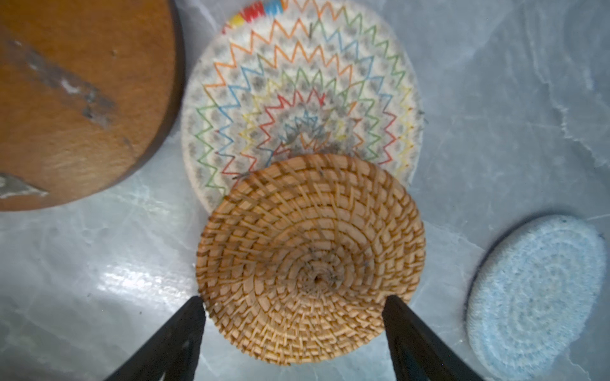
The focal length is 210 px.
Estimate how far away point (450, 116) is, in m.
0.109
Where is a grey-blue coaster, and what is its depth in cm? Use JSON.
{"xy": [537, 286], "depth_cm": 13.6}
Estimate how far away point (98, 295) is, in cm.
9.4
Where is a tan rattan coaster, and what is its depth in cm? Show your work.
Location: (312, 245)
Endpoints: (205, 302), (418, 212)
Span in pixels = √((418 - 205)² + (302 - 212)²) = 231 px
Physical span ≈ 10.2 cm
Distance from the camera = focal length × physical span / span in pixels = 210 × 10.2 / 231 = 9.3 cm
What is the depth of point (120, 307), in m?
0.097
